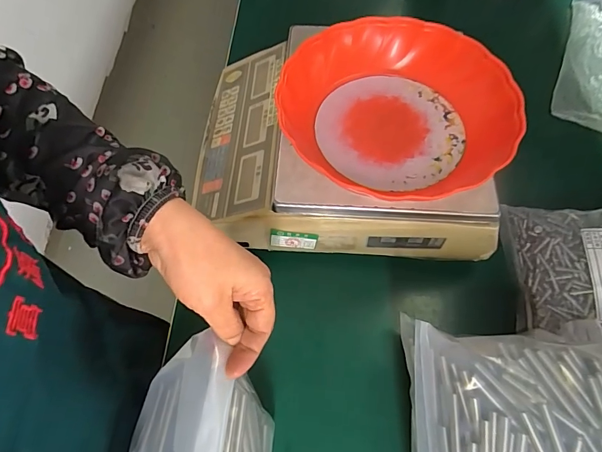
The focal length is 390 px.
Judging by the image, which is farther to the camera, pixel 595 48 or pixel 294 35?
pixel 595 48

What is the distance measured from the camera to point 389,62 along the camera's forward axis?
16.06 inches

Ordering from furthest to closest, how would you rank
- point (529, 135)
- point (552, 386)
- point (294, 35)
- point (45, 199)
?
point (529, 135), point (294, 35), point (552, 386), point (45, 199)

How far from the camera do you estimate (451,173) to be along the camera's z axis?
0.350m

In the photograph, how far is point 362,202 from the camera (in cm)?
34.7

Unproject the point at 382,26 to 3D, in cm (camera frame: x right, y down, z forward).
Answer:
(8.3, -20.4, 39.6)

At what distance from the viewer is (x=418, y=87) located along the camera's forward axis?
0.409 metres

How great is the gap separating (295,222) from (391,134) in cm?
12.6

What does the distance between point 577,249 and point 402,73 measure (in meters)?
0.263

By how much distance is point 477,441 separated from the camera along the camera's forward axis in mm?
279

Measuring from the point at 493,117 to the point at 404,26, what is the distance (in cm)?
13.2

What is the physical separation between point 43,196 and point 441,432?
33.1 centimetres

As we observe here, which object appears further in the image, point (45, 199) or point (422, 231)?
point (422, 231)

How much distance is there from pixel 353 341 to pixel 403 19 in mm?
332

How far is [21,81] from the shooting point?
248 millimetres

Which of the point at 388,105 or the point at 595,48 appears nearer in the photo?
the point at 388,105

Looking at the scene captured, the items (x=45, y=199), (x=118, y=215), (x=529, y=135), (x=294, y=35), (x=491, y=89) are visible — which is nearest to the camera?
(x=118, y=215)

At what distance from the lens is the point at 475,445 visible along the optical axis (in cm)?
27.8

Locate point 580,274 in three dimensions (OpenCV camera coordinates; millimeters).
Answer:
(284, 49, 395)

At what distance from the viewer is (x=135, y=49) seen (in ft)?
6.283

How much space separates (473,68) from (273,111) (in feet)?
0.681

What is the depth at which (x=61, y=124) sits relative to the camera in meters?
0.247

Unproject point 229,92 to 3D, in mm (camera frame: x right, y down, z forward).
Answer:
(-92, -170, 497)
